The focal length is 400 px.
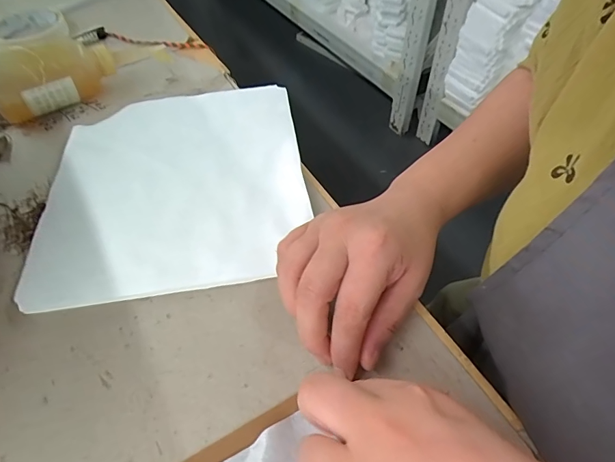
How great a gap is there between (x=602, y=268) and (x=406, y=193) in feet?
0.430

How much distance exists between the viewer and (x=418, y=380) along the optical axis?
24.1cm

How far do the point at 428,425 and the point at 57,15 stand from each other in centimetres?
63.2

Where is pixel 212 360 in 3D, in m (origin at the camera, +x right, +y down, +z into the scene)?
(-0.060, 0.082, 0.254)

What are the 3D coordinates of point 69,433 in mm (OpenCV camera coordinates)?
(-136, 116, 230)

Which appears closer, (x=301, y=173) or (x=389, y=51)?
(x=301, y=173)

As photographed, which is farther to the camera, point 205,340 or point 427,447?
point 205,340

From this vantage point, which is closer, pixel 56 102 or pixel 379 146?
pixel 56 102

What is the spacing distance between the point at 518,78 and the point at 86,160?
384mm

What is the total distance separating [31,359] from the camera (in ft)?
0.836

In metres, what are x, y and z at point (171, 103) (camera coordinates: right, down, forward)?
(-0.138, -0.129, 0.405)

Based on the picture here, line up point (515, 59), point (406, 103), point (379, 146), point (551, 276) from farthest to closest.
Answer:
1. point (379, 146)
2. point (406, 103)
3. point (515, 59)
4. point (551, 276)

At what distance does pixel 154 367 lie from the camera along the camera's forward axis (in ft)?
0.821

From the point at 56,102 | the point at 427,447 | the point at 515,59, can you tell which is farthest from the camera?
the point at 515,59

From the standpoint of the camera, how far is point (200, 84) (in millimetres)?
435

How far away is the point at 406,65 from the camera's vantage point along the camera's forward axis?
143.2 cm

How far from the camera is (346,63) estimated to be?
1.660 meters

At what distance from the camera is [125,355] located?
0.835 ft

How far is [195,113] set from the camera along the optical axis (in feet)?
1.301

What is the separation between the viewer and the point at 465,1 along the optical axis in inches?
47.49

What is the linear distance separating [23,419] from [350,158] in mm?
1522

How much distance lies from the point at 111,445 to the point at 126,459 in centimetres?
1.3

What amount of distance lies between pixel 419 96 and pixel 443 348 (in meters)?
1.449
